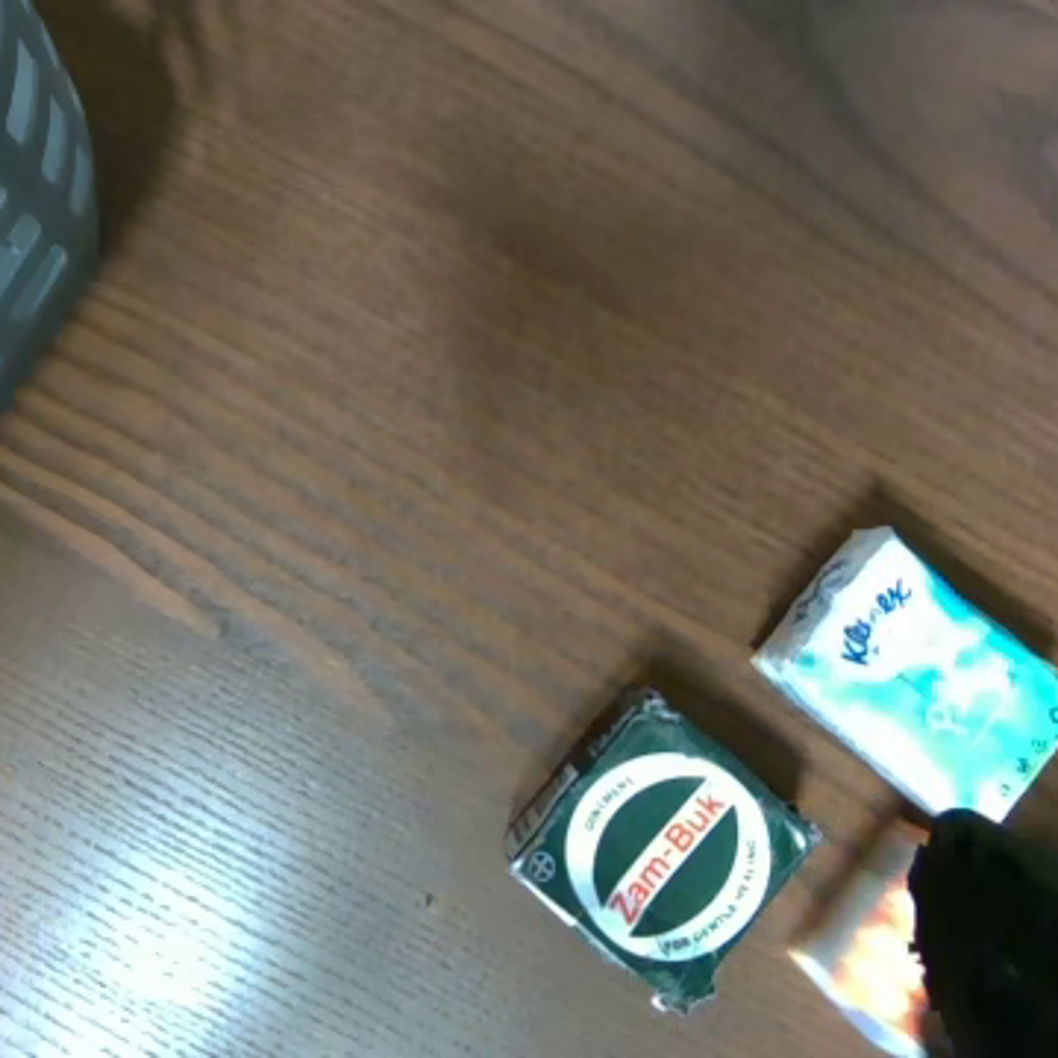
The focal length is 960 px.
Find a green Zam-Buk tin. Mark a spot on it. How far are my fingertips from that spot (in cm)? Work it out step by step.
Where the fingertips would meet: pixel (435, 869), depth ≈ 9.5 cm
Green Zam-Buk tin: pixel (656, 847), depth ≈ 26.1 cm
Ahead = object depth - fingertip depth = 26.1 - 9.5 = 16.6 cm
Right of the fingertips ≈ 5.9 cm
Down from the fingertips ≈ 5.3 cm
Total distance = √(ahead² + right² + down²) = √(16.6² + 5.9² + 5.3²) = 18.4 cm
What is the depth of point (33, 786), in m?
0.283
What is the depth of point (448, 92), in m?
0.291
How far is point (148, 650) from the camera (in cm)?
28.4
